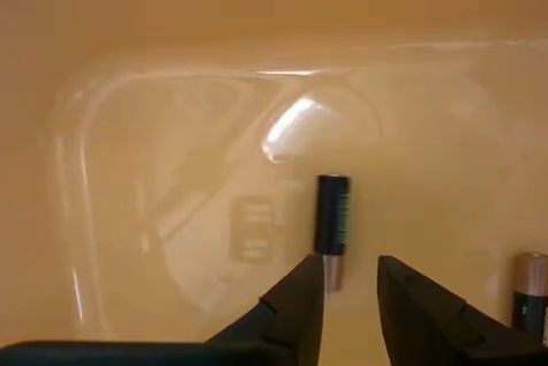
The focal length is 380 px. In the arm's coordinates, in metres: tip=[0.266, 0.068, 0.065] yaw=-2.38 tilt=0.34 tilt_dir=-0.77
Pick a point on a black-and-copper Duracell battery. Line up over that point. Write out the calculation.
Black-and-copper Duracell battery: at (333, 184)
Where the gripper would land: (340, 252)
Offset right in the image: about -0.003 m
Offset up in the image: about 0.030 m
Image right, in the arm's axes = (cos(yaw), sin(yaw)) = (cos(-2.38), sin(-2.38)) = (-0.724, -0.690)
Image up, in the arm's axes = (-sin(yaw), cos(yaw)) = (0.690, -0.724)
Move = offset right * image right + offset up * image up = -0.003 * (-0.724, -0.690) + 0.030 * (0.690, -0.724) = (0.023, -0.020) m
Target = tip + move = (0.266, 0.068) + (0.023, -0.020) = (0.289, 0.048) m
Distance to move = sqrt(0.023^2 + (-0.020)^2) = 0.030 m
Lined up before the move (within 0.02 m)? 0.030 >= 0.02, so no
